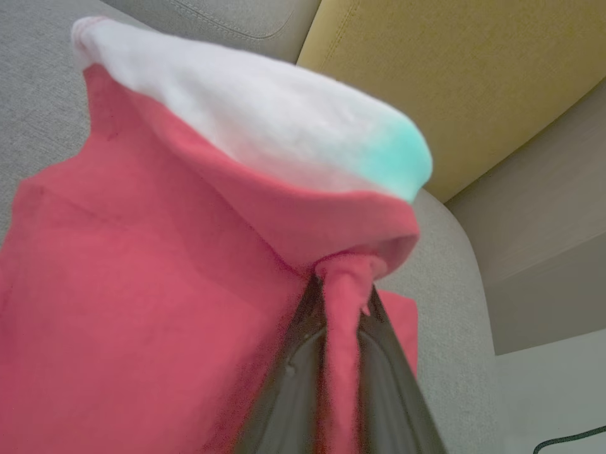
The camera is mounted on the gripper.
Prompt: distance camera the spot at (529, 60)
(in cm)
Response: 31.5

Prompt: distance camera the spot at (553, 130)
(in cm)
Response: 38.3

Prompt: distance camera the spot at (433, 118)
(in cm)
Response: 39.0

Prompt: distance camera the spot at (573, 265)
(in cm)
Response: 32.3

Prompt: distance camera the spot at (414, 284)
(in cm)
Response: 26.5

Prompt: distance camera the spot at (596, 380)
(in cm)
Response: 39.9

